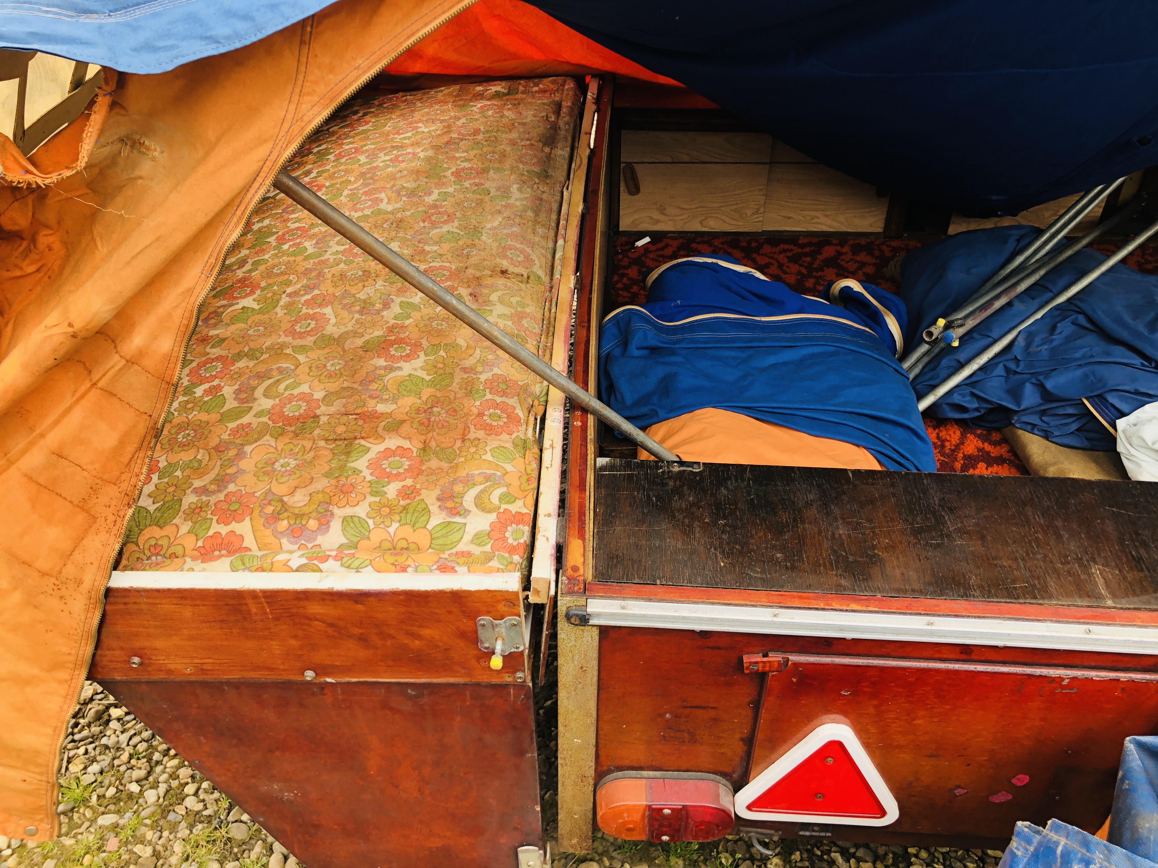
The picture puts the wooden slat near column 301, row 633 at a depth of 1.14m.
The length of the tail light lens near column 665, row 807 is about 0.19m.
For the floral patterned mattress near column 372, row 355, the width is 0.53m.
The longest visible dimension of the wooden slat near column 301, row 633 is 0.50m.
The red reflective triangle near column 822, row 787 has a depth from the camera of 1.31m.
